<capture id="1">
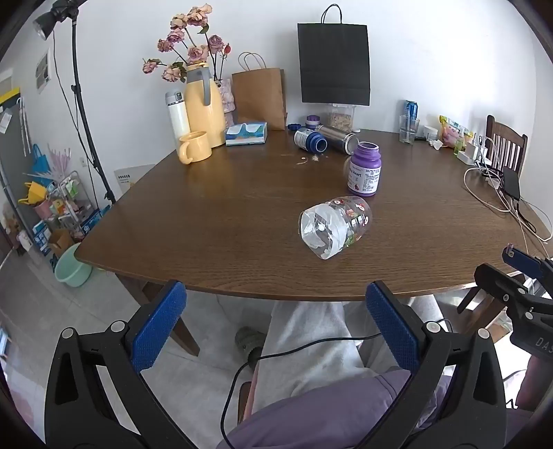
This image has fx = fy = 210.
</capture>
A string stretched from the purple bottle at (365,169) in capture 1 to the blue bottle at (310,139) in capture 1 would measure 0.233 m.
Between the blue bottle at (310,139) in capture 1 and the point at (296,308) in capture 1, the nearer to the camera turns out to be the point at (296,308) in capture 1.
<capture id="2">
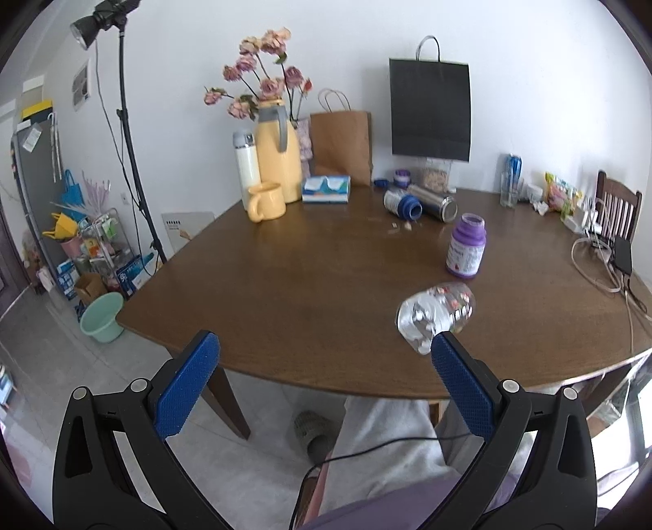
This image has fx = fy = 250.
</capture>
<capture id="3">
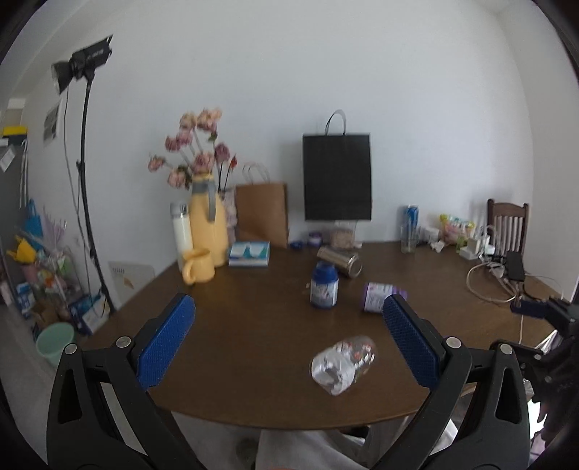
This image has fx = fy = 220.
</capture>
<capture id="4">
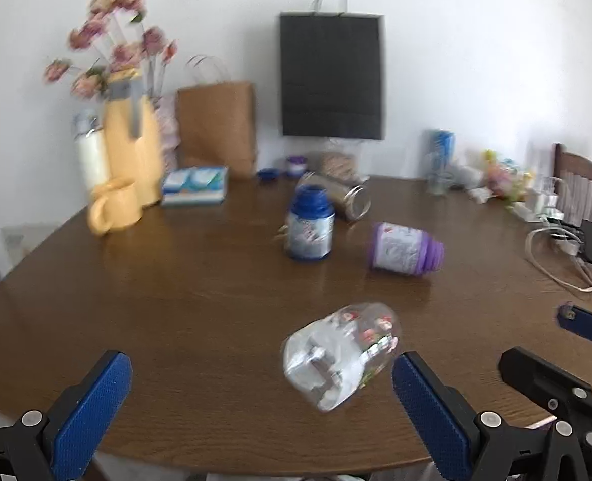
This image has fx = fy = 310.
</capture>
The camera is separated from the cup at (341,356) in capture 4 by 0.211 m.
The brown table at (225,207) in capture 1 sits 0.396 m from the camera.
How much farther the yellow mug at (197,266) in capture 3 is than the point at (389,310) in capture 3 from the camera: 0.501 m.
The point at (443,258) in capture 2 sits 0.443 m from the camera.
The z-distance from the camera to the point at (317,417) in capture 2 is 0.826 m.
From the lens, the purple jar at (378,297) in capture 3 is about 0.427 m away.
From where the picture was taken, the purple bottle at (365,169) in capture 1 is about 0.360 m away.
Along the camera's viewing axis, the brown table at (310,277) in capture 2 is 0.421 m out.
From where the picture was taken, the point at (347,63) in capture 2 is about 0.668 m away.
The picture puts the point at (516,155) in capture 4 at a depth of 0.861 m.
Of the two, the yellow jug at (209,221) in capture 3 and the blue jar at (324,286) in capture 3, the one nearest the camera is the blue jar.
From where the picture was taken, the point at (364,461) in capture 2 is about 0.252 m away.
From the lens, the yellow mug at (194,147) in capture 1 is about 0.570 m away.
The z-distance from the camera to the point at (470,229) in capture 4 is 0.582 m.
